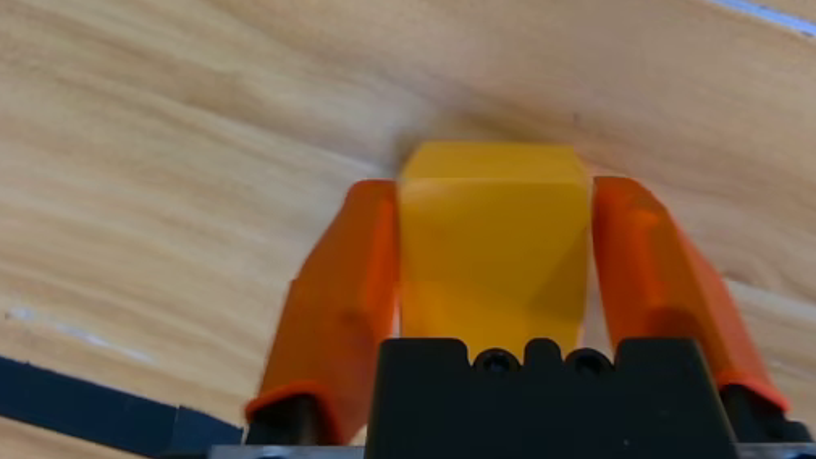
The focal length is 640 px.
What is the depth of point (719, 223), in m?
0.165
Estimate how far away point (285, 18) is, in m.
0.158
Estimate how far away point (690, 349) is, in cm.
8.2
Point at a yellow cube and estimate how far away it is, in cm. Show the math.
Pixel: (493, 215)
Endpoints: (401, 250), (587, 250)
Apparent size = 587 − 401 = 186 px
Actual size ≈ 3.9 cm
Distance from the camera = focal length × actual size / apparent size = 640 × 3.9 / 186 = 13.4 cm
